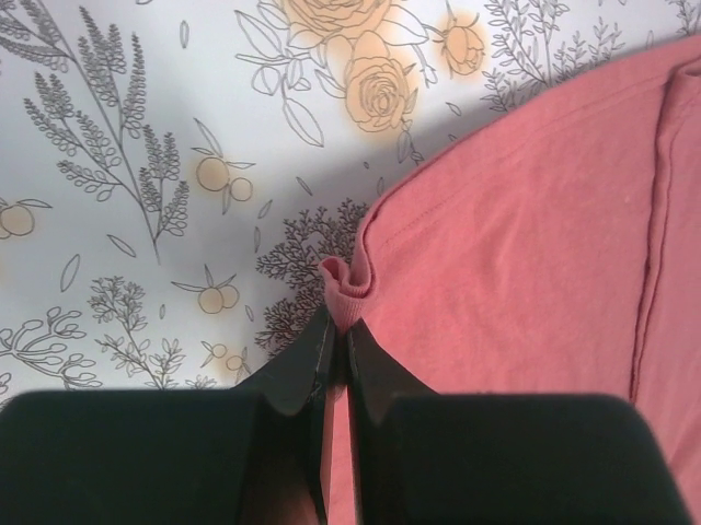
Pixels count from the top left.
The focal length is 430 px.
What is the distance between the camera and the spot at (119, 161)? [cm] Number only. 13.4
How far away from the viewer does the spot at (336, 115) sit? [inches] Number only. 6.1
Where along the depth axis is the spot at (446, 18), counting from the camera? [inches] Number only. 6.2
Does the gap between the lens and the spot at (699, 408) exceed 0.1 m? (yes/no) Yes.
